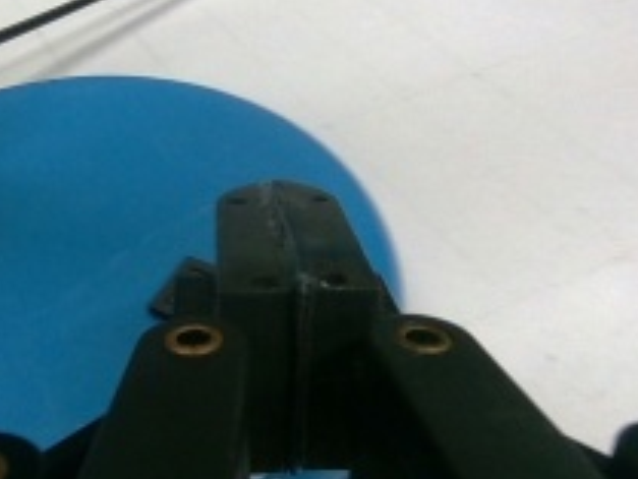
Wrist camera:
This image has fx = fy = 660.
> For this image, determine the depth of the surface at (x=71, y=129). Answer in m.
0.16m.
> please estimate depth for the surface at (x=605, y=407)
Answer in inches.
6in.
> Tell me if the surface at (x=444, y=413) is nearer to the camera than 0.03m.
No.
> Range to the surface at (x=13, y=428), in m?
0.10m.
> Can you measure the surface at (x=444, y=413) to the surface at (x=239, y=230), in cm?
5cm.
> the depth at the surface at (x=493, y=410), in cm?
7cm.
